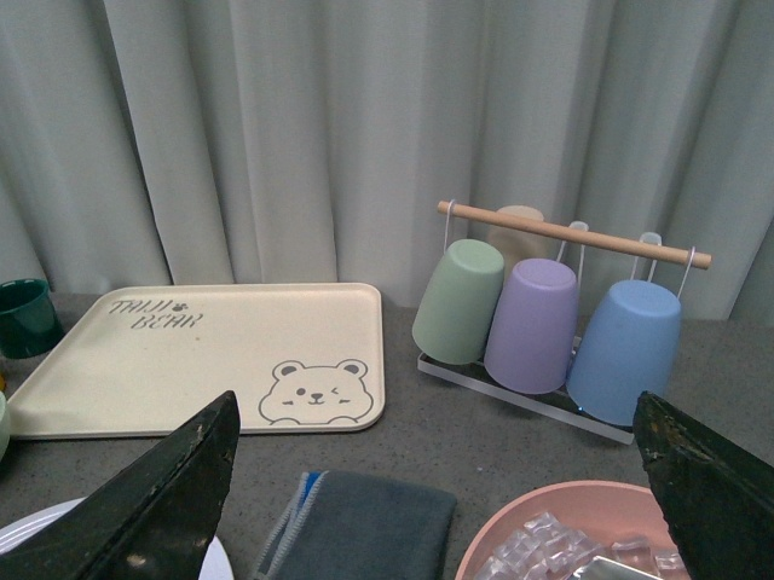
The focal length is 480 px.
Input: Along the viewing direction, how far away is the pink bowl at (581, 532)? A rough figure will do. Spell it out.
Output: Twenty-nine centimetres.
Input: How far must I push the gripper forward so the fingertips line up with the cup rack at (576, 235)? A rough figure will do. Spell it out.
Output: Thirty-eight centimetres.
Input: What would it take, sideways and vertically, for the arm to point at the pink bowl at (581, 532)? A rough figure will do. Spell it out.
Output: Right by eleven centimetres, down by twenty centimetres.
Input: how much to nudge the hand left or right for the cup rack at (576, 235)
A rough figure will do. Spell it out.
Output: Right by eighteen centimetres.
